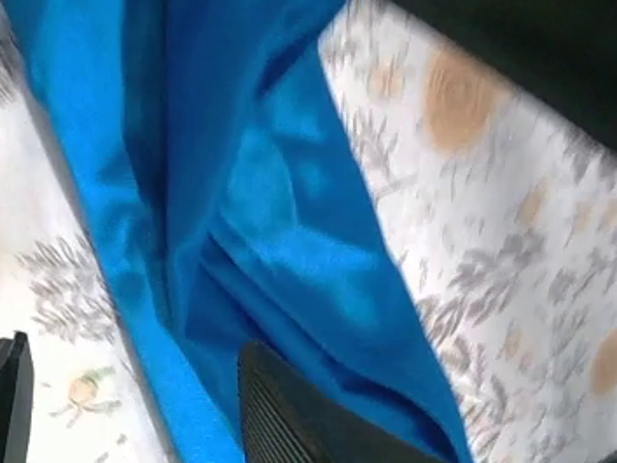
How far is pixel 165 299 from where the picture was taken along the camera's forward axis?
0.205 metres

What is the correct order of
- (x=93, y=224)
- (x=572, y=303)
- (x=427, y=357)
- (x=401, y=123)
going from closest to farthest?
(x=93, y=224)
(x=427, y=357)
(x=401, y=123)
(x=572, y=303)

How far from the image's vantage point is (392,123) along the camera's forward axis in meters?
0.276

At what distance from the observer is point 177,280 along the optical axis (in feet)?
0.645

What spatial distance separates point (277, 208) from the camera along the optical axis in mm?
215

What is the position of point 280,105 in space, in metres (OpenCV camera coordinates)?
(-0.009, -0.035, 0.212)

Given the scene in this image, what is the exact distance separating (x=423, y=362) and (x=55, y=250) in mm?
123

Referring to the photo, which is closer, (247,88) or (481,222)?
(247,88)

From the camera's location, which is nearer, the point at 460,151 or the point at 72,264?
the point at 72,264

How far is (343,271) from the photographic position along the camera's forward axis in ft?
0.762

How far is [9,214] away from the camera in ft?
0.583

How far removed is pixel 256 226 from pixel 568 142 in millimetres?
199

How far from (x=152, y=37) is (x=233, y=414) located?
0.361ft

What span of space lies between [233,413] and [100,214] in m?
0.073

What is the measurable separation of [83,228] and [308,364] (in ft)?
0.254

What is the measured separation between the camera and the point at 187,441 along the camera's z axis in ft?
0.726

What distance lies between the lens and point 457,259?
0.323 metres

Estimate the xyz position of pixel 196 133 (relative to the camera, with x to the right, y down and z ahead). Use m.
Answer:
(-0.027, -0.023, 0.179)

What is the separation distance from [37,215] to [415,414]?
0.434ft

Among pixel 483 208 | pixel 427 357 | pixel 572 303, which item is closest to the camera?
pixel 427 357

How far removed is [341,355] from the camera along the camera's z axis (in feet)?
0.754

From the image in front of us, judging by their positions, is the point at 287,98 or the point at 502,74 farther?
the point at 287,98

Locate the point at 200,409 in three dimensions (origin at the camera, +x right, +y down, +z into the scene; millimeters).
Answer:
(-32, 53, 219)
